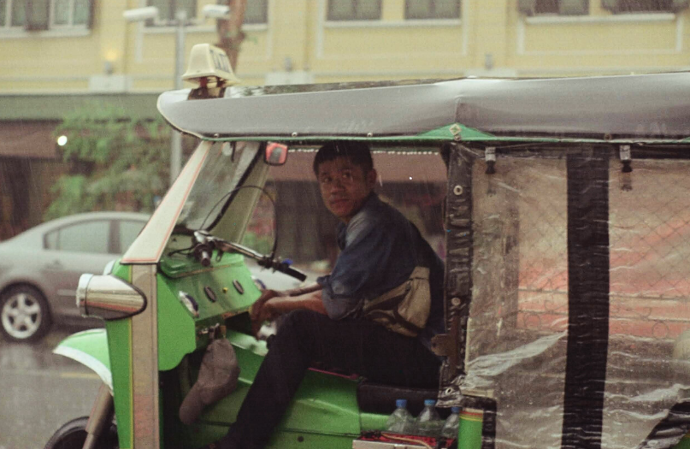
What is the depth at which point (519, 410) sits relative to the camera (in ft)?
10.0

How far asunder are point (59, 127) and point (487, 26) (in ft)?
27.1

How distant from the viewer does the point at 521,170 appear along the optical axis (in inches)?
121

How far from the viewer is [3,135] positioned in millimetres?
16504

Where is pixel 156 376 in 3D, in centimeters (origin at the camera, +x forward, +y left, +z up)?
(351, 75, -60)

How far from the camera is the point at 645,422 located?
9.78 feet

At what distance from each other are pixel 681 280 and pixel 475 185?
75 centimetres

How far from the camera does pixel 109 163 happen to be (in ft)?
53.9

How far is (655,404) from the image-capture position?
118 inches

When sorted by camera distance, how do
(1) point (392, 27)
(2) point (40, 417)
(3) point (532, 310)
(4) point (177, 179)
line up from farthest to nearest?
(1) point (392, 27) → (2) point (40, 417) → (4) point (177, 179) → (3) point (532, 310)

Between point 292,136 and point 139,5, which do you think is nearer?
point 292,136

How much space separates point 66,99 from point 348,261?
619 inches

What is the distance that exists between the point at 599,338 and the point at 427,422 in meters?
0.83

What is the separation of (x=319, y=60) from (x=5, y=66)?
7162 millimetres

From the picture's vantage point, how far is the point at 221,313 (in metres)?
4.20

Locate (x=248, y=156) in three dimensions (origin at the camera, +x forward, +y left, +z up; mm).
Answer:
(4439, 483, 342)

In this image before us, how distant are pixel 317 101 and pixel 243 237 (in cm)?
175

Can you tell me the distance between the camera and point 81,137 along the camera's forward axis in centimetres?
1567

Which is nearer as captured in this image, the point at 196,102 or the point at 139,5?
the point at 196,102

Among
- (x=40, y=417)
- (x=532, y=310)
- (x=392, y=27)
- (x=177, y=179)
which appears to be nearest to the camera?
(x=532, y=310)

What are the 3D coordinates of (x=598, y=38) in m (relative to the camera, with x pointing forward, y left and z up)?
(16.86, -4.75, 3.49)

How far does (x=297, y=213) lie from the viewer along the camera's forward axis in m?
16.5

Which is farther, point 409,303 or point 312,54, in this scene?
point 312,54
